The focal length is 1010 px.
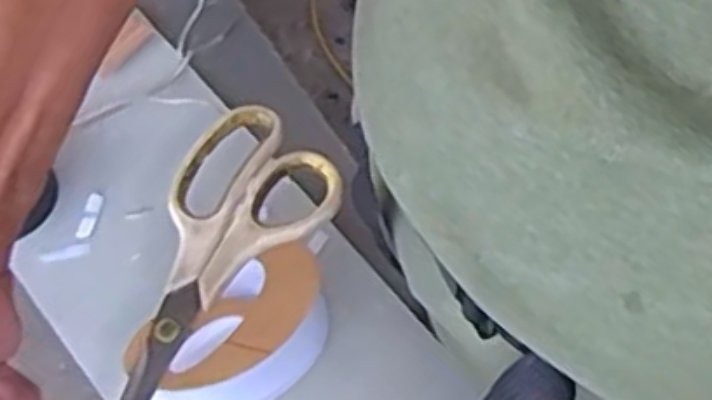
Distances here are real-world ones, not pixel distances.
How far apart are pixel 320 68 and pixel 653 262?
1.26 m

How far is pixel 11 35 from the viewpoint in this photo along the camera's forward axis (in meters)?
0.35

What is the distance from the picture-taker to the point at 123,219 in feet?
1.76

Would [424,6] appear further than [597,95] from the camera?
Yes

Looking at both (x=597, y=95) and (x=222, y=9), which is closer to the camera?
(x=597, y=95)

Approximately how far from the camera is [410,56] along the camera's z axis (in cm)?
31.2

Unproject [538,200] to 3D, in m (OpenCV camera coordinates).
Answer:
(0.052, 0.000, 0.286)

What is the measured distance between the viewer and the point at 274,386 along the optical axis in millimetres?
490

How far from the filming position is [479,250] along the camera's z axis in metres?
0.31

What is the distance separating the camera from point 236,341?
456mm

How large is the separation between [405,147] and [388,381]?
0.19 metres

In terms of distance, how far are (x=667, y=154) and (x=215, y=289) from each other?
0.26 metres

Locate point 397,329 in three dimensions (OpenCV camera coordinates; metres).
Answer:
(0.020, 0.064, 0.505)

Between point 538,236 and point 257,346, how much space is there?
0.20 m

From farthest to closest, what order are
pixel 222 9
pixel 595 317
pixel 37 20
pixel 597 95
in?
pixel 222 9 > pixel 37 20 > pixel 595 317 > pixel 597 95

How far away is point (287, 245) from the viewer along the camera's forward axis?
1.565 feet

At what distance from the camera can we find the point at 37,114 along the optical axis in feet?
1.18

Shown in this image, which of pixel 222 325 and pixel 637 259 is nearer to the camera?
pixel 637 259

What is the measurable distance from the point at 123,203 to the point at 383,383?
0.548 ft

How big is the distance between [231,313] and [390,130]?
158 millimetres

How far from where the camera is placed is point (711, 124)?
245 millimetres

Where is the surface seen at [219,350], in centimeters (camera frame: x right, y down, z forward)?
(-6.0, 6.6, 45.5)

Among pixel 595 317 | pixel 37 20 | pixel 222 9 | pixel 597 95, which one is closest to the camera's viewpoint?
pixel 597 95
